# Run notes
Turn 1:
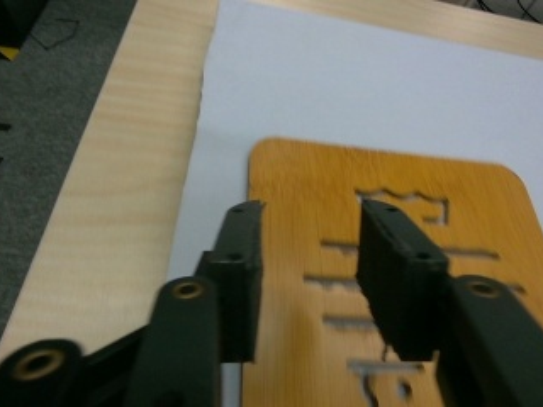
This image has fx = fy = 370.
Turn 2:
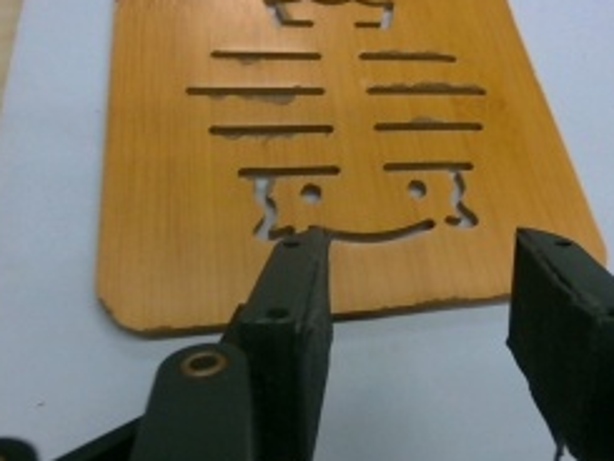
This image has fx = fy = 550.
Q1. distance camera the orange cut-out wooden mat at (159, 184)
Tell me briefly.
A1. 15cm.

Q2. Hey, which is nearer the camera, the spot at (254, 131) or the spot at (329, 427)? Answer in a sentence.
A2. The spot at (329, 427) is closer.

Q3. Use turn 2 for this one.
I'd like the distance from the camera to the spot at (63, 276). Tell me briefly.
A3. Depth: 14cm.

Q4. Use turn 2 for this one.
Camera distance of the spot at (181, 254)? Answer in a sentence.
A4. I'd estimate 14cm.

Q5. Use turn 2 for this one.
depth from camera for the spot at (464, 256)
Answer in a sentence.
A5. It's roughly 15cm from the lens.

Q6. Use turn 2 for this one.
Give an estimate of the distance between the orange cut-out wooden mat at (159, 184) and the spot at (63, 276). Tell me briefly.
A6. Looks like 3cm.

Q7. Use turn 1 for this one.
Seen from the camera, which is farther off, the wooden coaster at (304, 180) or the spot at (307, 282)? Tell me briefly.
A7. The wooden coaster at (304, 180), by depth.

